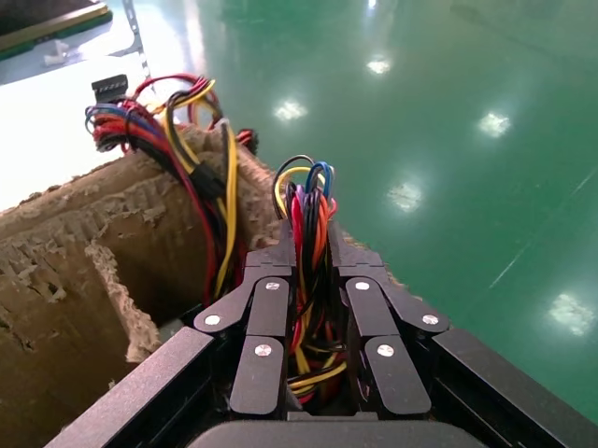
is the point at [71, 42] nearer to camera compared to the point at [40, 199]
no
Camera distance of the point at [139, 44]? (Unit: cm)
138.9
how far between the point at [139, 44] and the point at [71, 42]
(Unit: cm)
23.1
